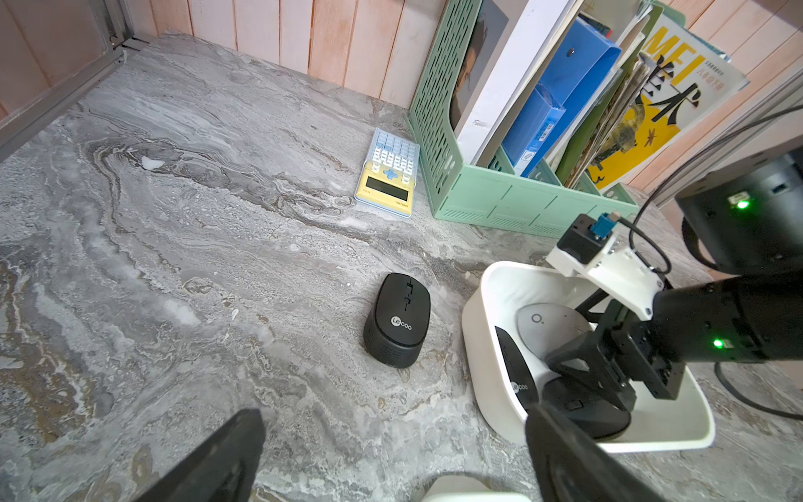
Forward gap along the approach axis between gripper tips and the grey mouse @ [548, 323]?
18.3 cm
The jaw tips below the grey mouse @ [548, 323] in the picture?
yes
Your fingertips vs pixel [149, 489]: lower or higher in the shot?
higher
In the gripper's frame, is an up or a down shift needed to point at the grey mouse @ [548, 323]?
down
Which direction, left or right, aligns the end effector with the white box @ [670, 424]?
right
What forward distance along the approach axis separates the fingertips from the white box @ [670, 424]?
11.6 cm
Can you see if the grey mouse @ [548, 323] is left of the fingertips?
no
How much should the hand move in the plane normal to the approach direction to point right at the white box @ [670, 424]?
27.6 cm right / 17.7 cm down
